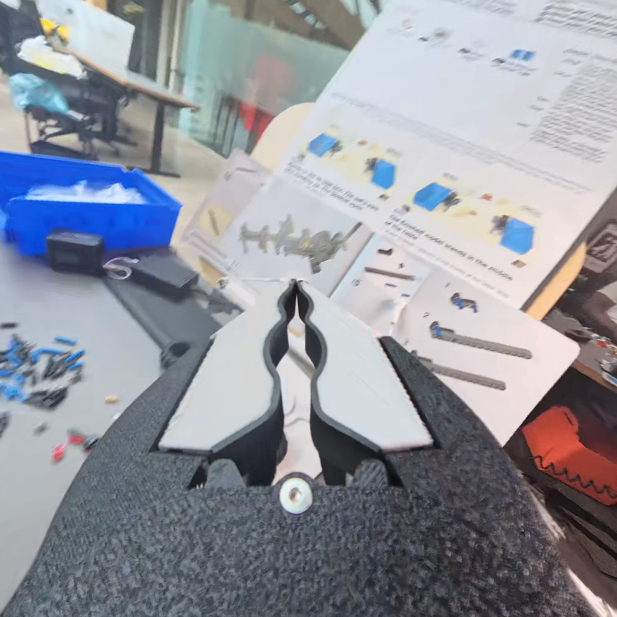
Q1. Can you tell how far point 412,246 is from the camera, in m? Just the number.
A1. 0.275

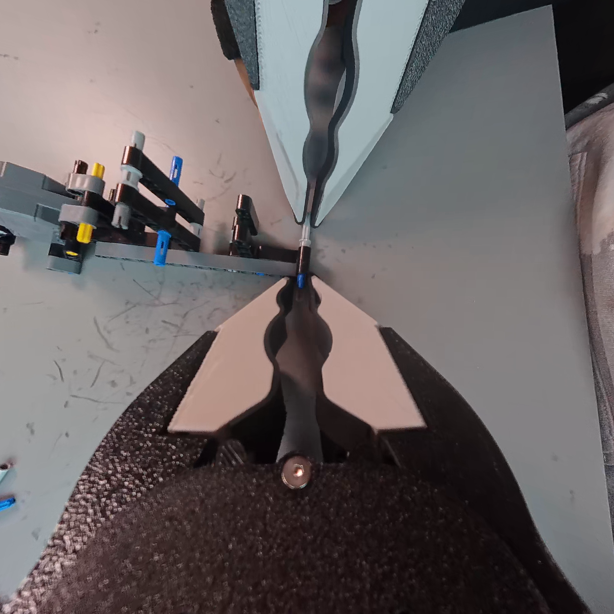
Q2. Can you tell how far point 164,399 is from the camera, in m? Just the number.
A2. 0.070

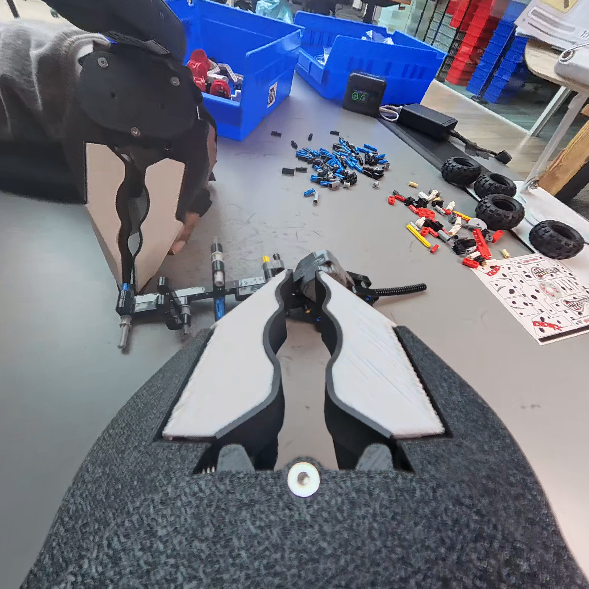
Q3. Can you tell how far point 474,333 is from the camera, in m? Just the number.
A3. 0.243

